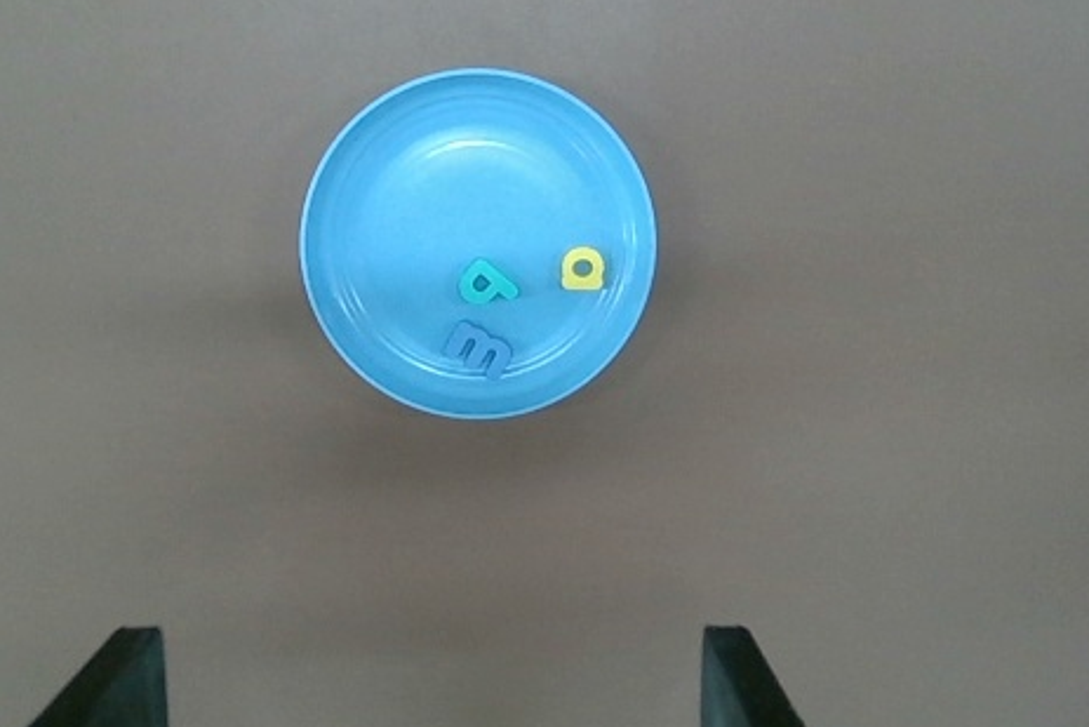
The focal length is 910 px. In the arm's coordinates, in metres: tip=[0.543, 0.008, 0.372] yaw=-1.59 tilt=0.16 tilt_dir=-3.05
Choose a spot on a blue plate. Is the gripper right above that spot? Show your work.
Blue plate: pixel (478, 210)
Spot straight below the gripper: (464, 249)
Offset right in the image ≈ 0.009 m
Offset up in the image ≈ 0.022 m
Image right, in the arm's axes = (cos(yaw), sin(yaw)) = (cos(-1.59), sin(-1.59)) = (-0.019, -1.000)
Image up, in the arm's axes = (-sin(yaw), cos(yaw)) = (1.000, -0.019)
Move = offset right * image right + offset up * image up = 0.009 * (-0.019, -1.000) + 0.022 * (1.000, -0.019) = (0.022, -0.009) m
Target = tip + move = (0.543, 0.008) + (0.022, -0.009) = (0.565, -0.001) m
Distance to move = sqrt(0.022^2 + (-0.009)^2) = 0.024 m
Lined up (within 0.02 m)? 0.024 >= 0.02, so no
